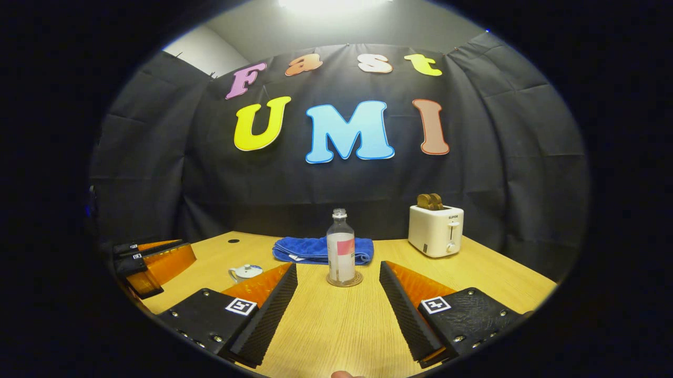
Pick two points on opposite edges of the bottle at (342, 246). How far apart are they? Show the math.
True span: about 5.1 cm
Edge pixels: (327, 246), (354, 246)
Span in the image = 354 - 327 = 27 px
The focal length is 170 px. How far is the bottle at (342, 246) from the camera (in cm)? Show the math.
Depth = focal length * true span / span in the image = 170 * 5.1 / 27 = 32.1 cm
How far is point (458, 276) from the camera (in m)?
0.253
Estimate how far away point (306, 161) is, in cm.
61.2
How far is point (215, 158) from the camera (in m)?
0.709
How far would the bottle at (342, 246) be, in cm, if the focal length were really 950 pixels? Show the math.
Depth = focal length * true span / span in the image = 950 * 5.1 / 27 = 179.4 cm
